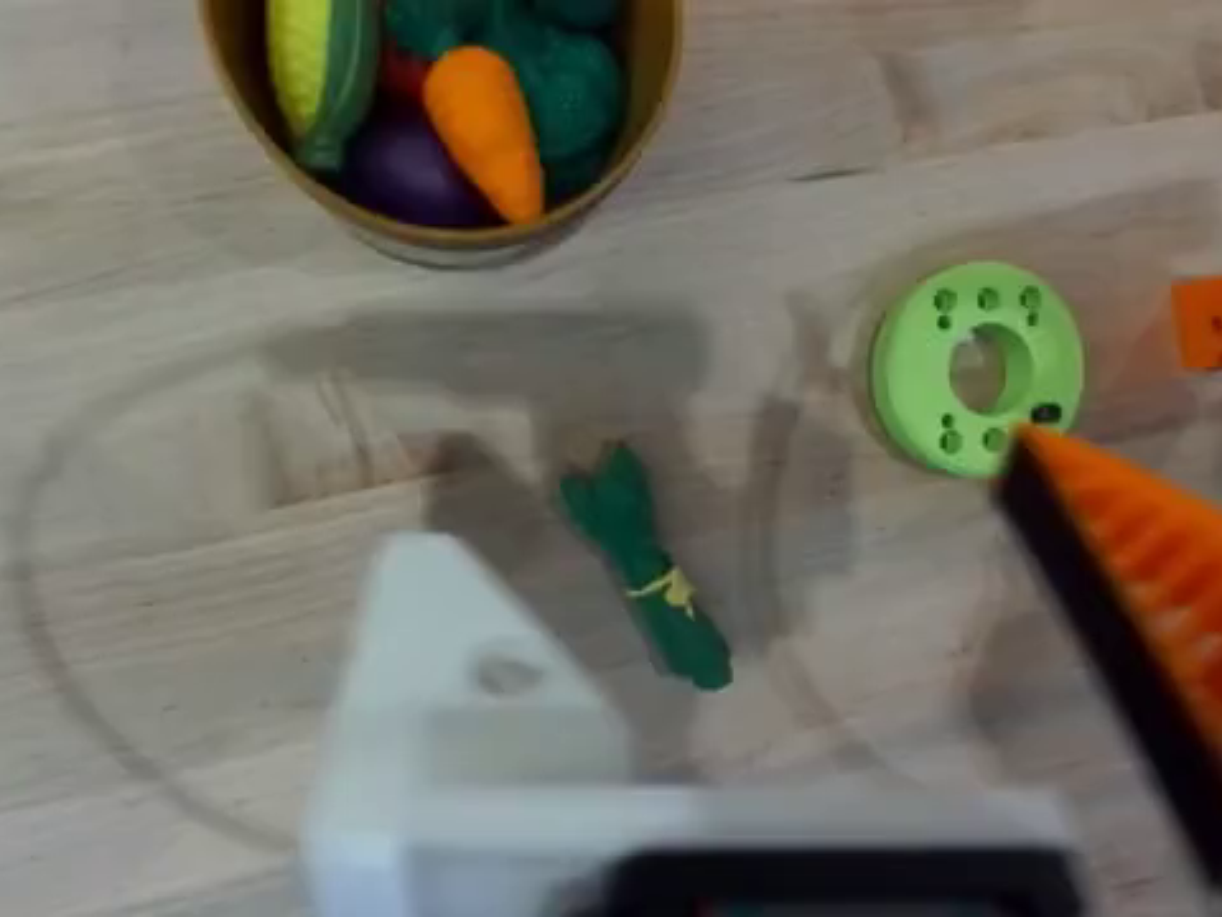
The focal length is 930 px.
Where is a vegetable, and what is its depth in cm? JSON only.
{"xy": [647, 571], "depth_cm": 37.7}
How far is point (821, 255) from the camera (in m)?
0.407
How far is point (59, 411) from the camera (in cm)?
35.3
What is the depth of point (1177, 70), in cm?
44.5
